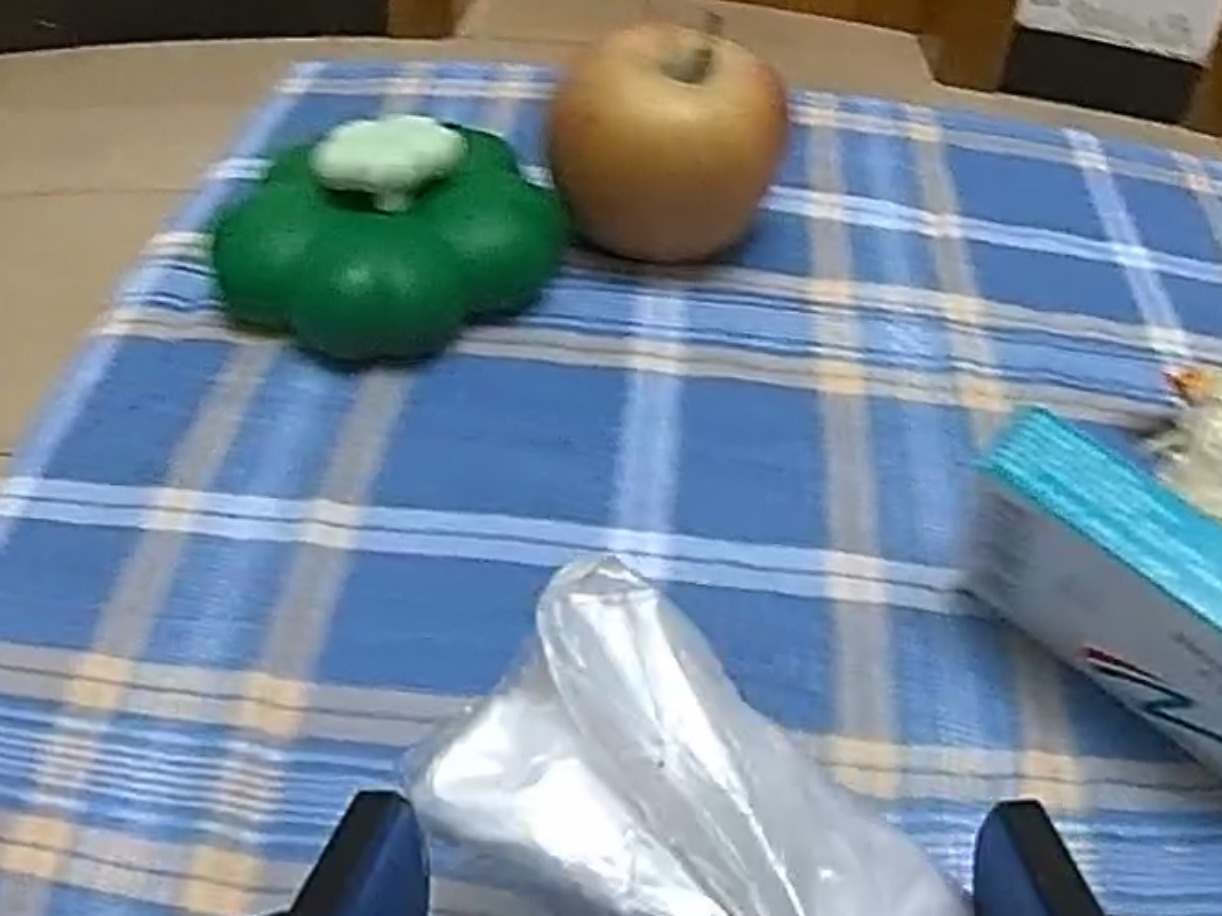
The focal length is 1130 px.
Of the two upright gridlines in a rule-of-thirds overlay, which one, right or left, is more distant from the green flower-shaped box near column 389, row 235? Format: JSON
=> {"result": "right"}
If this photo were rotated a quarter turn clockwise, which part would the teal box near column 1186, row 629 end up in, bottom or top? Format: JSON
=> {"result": "bottom"}
